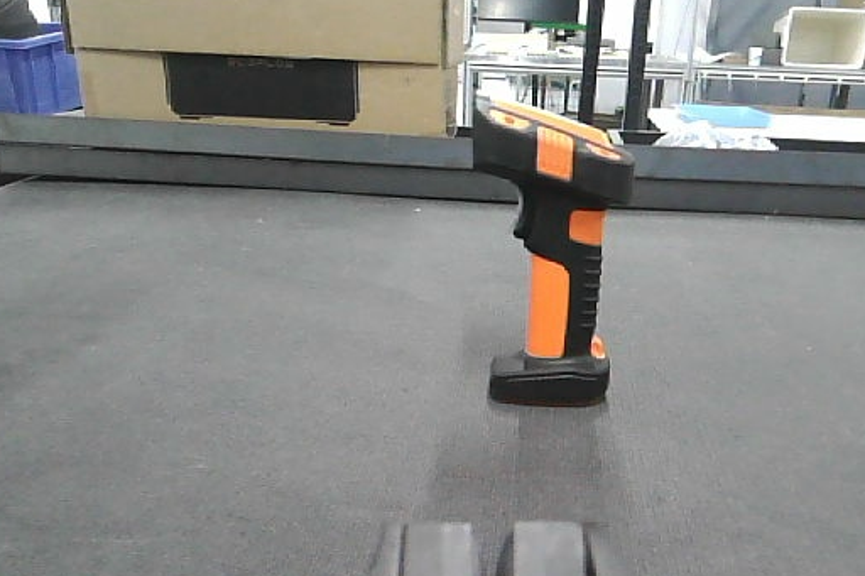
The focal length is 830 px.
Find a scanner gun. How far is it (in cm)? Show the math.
Pixel: (549, 259)
Edge pixels: (536, 403), (555, 115)
Size in pixels = sqrt((555 - 536)**2 + (403 - 115)**2) = 289 px
Real size ~ 17.6 cm
Distance from the camera = focal length * real size / size in pixels = 830 * 17.6 / 289 = 50.5 cm
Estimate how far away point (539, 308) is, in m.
0.52
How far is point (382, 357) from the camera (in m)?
0.60
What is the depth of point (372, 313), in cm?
68.1
